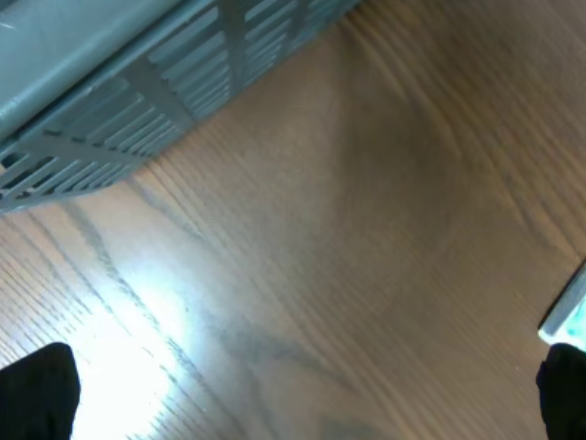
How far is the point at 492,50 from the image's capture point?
36.5 cm

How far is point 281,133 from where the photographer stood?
1.170 feet

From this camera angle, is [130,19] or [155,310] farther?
[155,310]

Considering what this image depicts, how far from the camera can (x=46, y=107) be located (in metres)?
0.090

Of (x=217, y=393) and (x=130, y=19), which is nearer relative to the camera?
(x=130, y=19)

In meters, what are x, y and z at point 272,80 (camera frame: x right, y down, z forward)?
(-0.015, -0.104, 0.355)

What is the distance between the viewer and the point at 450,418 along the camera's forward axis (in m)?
0.368

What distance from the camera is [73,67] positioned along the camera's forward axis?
0.080 metres

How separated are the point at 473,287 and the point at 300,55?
0.724 ft

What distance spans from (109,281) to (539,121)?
34.9cm

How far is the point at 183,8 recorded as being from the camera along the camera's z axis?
8.6 centimetres

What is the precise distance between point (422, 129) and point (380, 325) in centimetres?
15.3

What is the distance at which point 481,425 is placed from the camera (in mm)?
369

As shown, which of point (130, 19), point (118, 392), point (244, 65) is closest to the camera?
point (130, 19)

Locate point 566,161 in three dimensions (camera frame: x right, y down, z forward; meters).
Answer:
(0.216, -0.046, 0.370)

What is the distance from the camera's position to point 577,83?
370mm

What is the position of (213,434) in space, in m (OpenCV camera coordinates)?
(-0.058, 0.158, 0.358)

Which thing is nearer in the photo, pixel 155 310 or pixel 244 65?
pixel 244 65

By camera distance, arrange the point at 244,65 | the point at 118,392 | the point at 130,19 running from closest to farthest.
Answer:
the point at 130,19 < the point at 244,65 < the point at 118,392

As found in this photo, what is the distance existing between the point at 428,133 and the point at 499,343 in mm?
171

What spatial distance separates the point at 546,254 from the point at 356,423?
0.197 meters

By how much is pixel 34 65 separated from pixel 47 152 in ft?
0.282

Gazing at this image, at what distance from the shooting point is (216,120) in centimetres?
35.3
